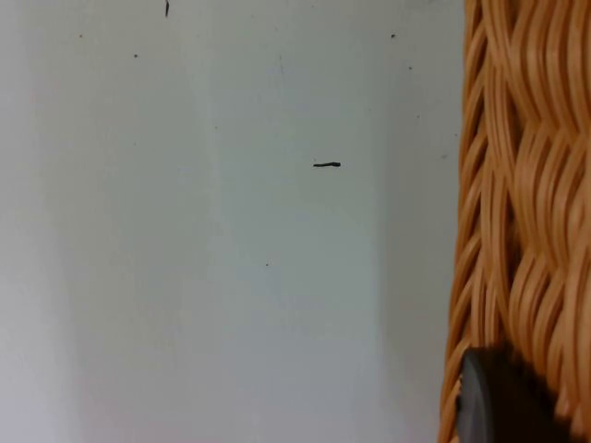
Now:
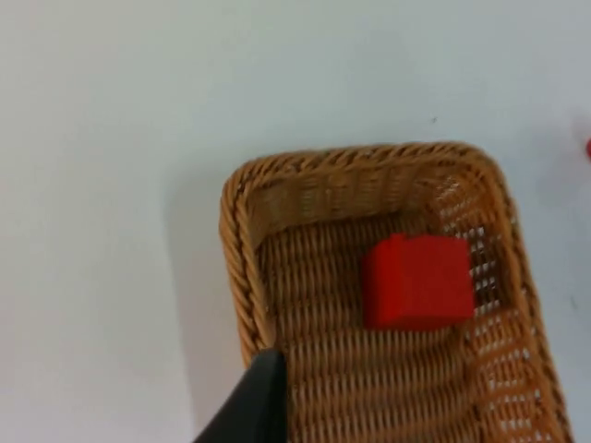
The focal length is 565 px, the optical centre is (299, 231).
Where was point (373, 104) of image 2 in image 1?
out of view
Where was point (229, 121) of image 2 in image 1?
out of view
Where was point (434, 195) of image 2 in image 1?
out of view
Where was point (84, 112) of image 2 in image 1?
out of view
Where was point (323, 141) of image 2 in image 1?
out of view
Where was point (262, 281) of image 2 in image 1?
out of view
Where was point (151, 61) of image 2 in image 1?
out of view
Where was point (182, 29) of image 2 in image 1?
out of view
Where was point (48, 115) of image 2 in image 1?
out of view
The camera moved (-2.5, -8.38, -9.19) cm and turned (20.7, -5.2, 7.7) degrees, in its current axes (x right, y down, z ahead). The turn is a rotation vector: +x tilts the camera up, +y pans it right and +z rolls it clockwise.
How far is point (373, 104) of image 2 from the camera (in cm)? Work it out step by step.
Match in image 1: out of view, so can't triangulate
Depth by eye ≈ 43.3 cm
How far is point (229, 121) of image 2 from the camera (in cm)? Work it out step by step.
Match in image 1: out of view, so can't triangulate
Depth by eye ≈ 39.6 cm
